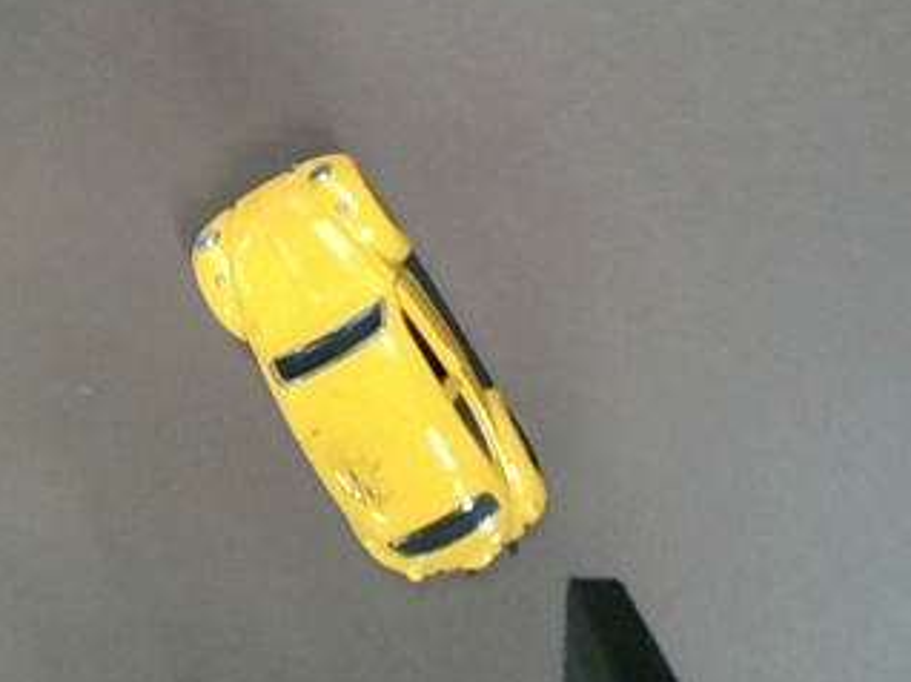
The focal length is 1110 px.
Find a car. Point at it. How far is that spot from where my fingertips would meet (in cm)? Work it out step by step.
Where the fingertips would meet: pixel (249, 600), depth ~ 16.4 cm
Car: pixel (368, 402), depth ~ 24.2 cm
Forward = object depth - fingertip depth = 24.2 - 16.4 = 7.8 cm
Right of the fingertips ~ 2.1 cm
Down from the fingertips ~ -1.5 cm
Distance = sqrt(forward**2 + right**2 + down**2) = sqrt(7.8**2 + 2.1**2 + (-1.5)**2) = 8.2 cm
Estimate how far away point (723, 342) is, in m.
0.265
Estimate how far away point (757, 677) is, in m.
0.275
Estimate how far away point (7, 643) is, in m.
0.299
